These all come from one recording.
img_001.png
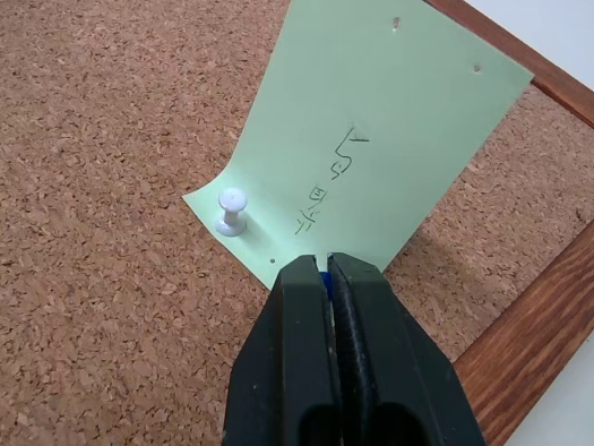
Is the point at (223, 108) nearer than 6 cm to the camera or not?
nope

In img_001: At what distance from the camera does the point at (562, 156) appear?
16.1 cm

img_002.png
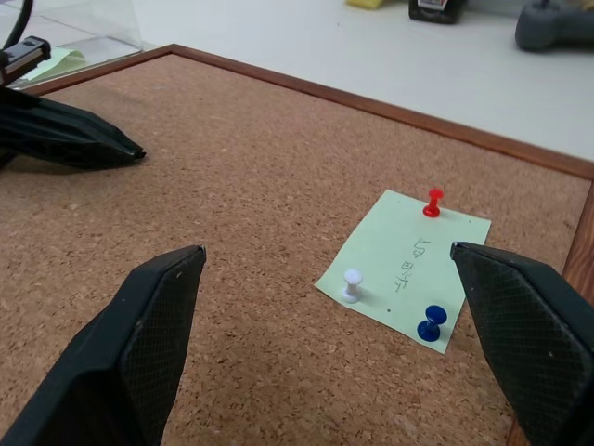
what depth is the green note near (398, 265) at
14.9 cm

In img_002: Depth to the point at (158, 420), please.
6.8 cm

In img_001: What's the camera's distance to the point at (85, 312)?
9.5 cm

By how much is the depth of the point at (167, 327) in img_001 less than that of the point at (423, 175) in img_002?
10.0 cm

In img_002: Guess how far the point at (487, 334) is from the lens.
8.5 cm

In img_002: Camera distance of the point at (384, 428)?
10.4 cm

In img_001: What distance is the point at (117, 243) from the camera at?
10.6 cm

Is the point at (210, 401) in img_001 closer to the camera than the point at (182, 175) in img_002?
yep

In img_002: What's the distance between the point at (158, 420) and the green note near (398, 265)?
10.8 cm

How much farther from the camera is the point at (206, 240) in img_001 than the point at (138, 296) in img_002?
4.2 cm

